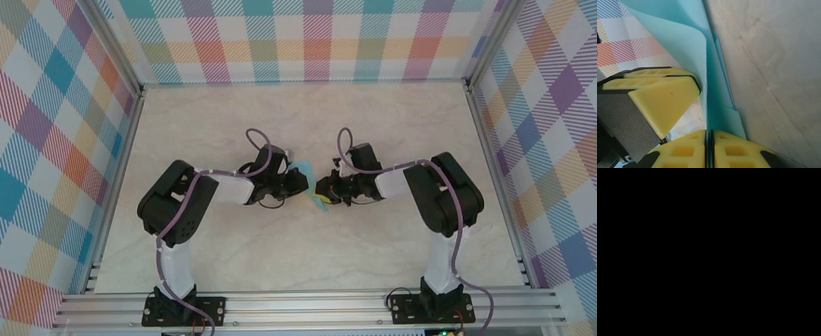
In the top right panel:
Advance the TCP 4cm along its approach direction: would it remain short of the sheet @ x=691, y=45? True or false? false
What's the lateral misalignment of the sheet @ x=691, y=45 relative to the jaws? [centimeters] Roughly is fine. left 1cm
